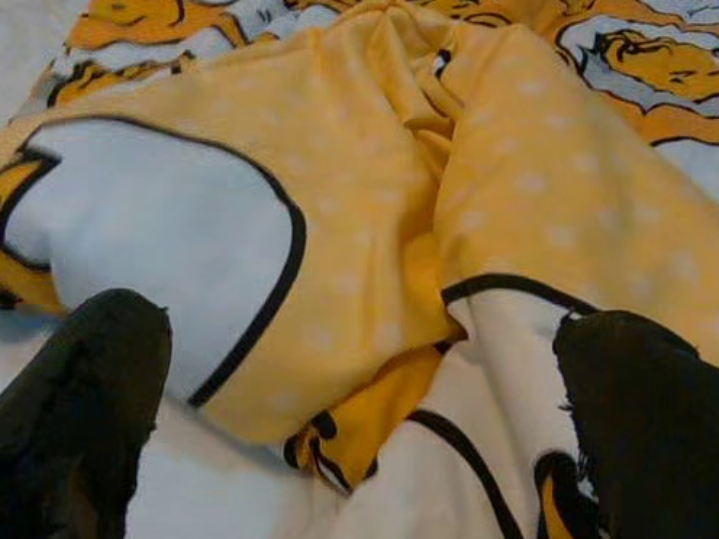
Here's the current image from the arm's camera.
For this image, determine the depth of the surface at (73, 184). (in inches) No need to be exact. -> Approx. 9 in
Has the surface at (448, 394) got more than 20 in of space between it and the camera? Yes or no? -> No
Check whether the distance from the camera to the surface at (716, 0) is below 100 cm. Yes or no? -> Yes
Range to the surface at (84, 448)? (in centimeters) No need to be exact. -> Approx. 6 cm
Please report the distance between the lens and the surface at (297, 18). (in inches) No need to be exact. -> Approx. 20 in
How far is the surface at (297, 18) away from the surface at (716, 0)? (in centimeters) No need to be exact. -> Approx. 48 cm
